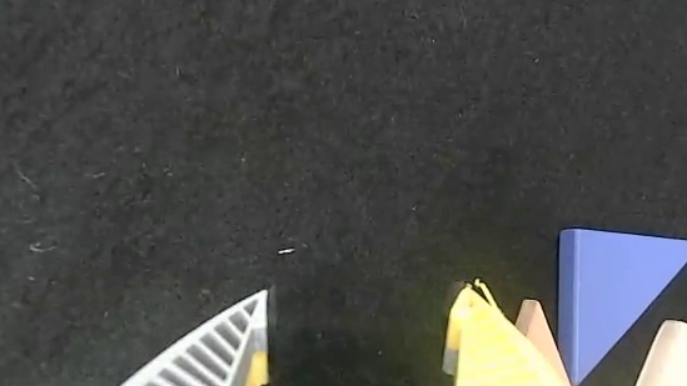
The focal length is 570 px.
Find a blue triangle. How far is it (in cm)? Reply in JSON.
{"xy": [611, 286], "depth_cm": 17.2}
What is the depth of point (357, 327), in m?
0.160
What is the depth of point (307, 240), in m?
0.160
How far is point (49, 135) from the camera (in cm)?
14.7
